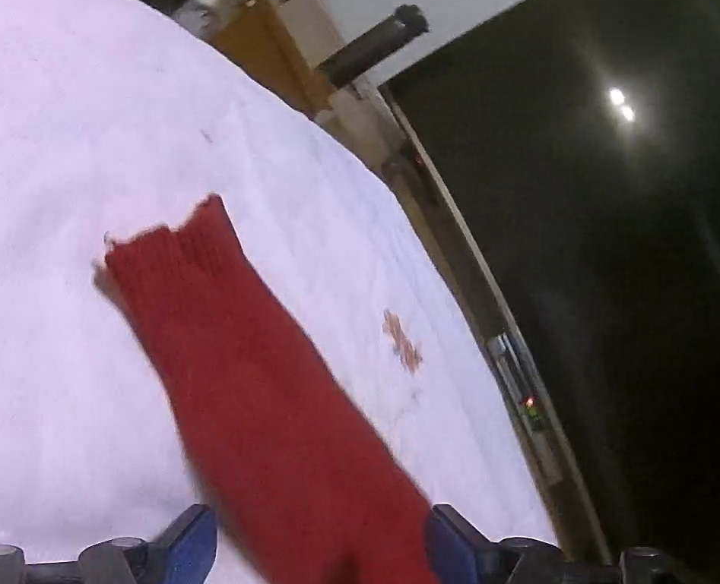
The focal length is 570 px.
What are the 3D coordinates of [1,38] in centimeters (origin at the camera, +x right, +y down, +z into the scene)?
(-14.3, -11.2, 18.6)

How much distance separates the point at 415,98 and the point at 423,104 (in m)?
0.021

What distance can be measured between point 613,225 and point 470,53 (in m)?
0.401

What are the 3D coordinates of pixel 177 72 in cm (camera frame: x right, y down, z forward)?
(-10.4, -13.3, 30.9)

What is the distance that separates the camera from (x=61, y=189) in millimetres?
177

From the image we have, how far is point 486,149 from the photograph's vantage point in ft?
3.124

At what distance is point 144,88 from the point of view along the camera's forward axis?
268mm

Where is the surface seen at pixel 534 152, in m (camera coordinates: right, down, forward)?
(0.294, -0.242, 0.917)

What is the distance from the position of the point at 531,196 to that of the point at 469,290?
192 millimetres

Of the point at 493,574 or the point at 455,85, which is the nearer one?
the point at 493,574

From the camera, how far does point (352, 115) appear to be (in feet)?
3.241

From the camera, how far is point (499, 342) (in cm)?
91.6

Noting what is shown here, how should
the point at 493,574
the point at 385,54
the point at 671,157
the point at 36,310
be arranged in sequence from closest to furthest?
1. the point at 493,574
2. the point at 36,310
3. the point at 671,157
4. the point at 385,54

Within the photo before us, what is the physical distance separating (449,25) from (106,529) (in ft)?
4.569

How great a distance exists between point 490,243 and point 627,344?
0.279 metres

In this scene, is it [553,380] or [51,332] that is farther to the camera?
[553,380]

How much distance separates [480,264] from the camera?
942 millimetres

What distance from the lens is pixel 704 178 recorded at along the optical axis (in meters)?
0.795

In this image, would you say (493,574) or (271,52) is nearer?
(493,574)

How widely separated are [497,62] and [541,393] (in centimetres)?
58.2

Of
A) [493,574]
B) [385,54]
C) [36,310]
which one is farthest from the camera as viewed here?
[385,54]

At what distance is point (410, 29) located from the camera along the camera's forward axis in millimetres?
924

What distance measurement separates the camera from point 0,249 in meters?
0.142
